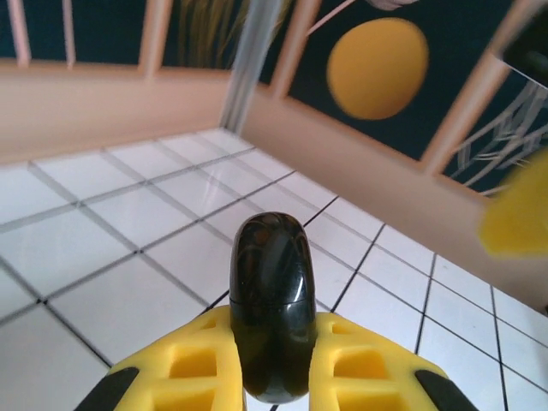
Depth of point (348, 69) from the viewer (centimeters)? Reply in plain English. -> From the viewpoint of this photo, point (348, 69) is 65.1 cm away.
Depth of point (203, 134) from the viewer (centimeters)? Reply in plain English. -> From the viewpoint of this photo, point (203, 134) is 68.0 cm away.
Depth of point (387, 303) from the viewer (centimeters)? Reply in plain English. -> From the viewpoint of this photo, point (387, 303) is 43.0 cm away.
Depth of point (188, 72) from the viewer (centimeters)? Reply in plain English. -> From the viewpoint of this photo, point (188, 72) is 61.9 cm away.
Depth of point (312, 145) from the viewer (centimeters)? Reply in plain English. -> From the viewpoint of this photo, point (312, 145) is 73.0 cm away.
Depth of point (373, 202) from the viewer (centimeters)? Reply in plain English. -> From the viewpoint of this photo, point (373, 202) is 69.6 cm away.
